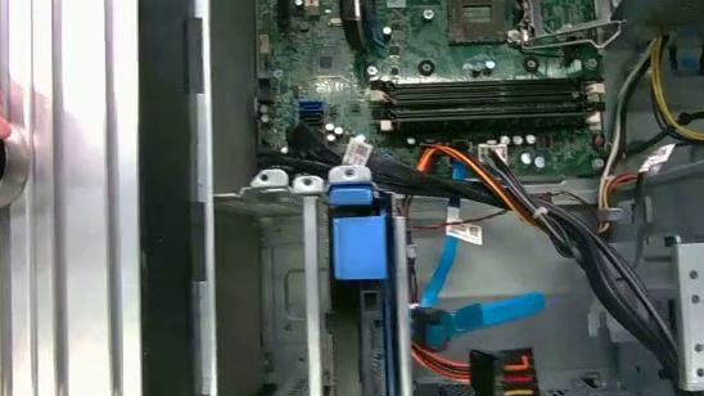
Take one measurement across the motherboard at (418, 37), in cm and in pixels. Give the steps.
Physical span ≈ 24.6 cm
Edges: (258, 37), (612, 37)
Apparent span = 612 - 258 = 354 px
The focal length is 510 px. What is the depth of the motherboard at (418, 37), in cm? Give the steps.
Distance = focal length * physical span / apparent span = 510 * 24.6 / 354 = 35.4 cm
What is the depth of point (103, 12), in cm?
38.3
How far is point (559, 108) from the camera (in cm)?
35.1
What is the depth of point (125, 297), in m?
0.371
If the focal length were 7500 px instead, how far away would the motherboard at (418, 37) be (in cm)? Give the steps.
Distance = focal length * physical span / apparent span = 7500 * 24.6 / 354 = 521.2 cm
